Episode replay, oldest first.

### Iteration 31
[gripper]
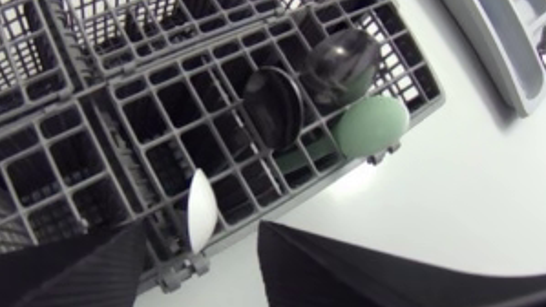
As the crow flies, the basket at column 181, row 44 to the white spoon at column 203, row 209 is 6.9 centimetres.

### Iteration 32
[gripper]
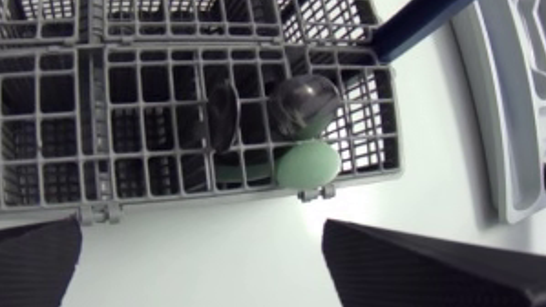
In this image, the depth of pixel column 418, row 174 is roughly 38.2 centimetres.
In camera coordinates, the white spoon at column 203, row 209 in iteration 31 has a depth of 12.8 centimetres.

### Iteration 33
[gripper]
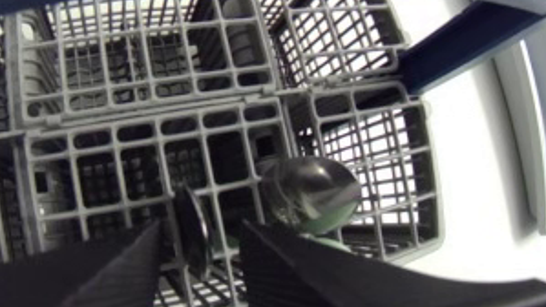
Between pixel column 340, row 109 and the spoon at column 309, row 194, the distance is 4.9 centimetres.
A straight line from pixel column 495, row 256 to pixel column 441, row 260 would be 7.4 centimetres long.

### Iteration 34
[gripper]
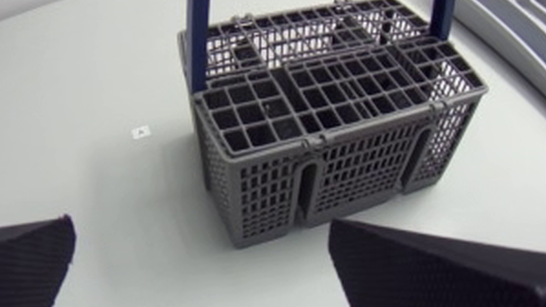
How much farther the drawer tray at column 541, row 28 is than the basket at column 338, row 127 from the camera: 24.2 centimetres.
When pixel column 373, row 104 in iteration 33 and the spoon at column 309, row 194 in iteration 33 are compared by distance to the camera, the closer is the spoon at column 309, row 194 in iteration 33.
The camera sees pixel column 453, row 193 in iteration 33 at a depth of 32.4 centimetres.
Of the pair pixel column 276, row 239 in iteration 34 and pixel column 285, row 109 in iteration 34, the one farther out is pixel column 276, row 239 in iteration 34.
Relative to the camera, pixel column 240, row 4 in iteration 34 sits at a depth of 58.5 centimetres.
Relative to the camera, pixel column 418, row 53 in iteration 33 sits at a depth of 15.4 centimetres.
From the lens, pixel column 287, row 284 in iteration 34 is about 31.7 centimetres away.
